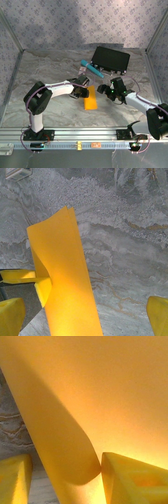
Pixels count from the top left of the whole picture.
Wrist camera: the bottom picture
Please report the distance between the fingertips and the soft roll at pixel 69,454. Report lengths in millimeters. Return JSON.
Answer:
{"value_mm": 5}
